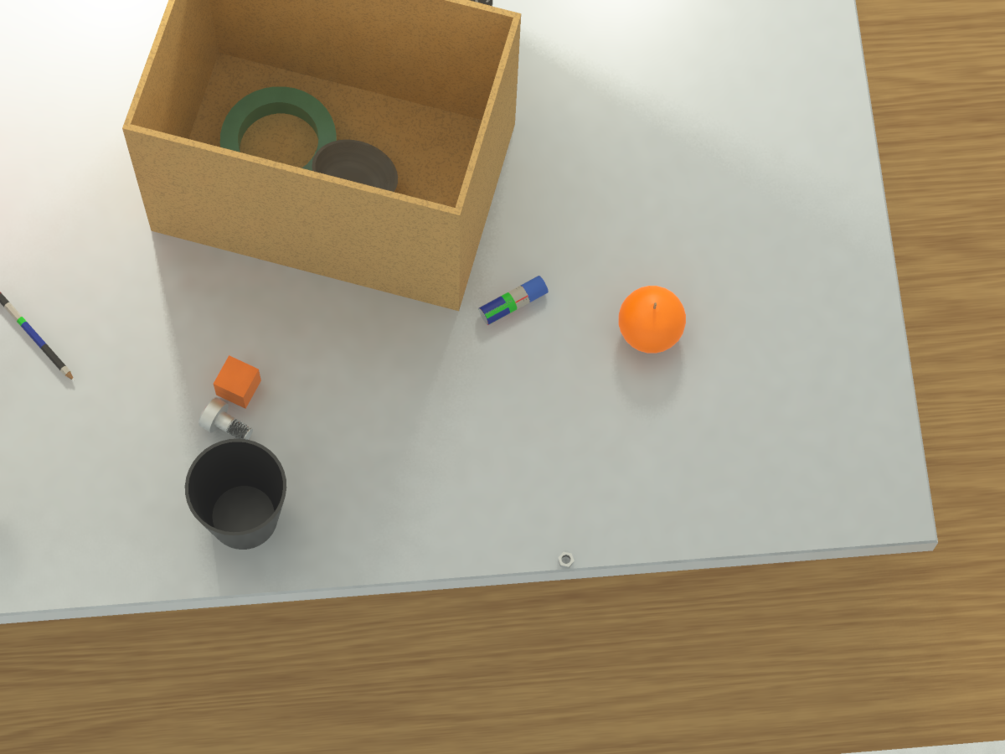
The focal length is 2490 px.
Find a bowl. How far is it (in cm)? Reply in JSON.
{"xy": [356, 163], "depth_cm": 234.1}
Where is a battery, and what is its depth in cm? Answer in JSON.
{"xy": [513, 300], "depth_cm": 229.7}
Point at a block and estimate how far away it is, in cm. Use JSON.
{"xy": [237, 381], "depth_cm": 225.1}
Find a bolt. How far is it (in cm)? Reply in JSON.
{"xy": [223, 420], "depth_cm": 224.6}
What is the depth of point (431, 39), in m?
2.25
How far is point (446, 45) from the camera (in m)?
2.25
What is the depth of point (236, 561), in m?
2.23
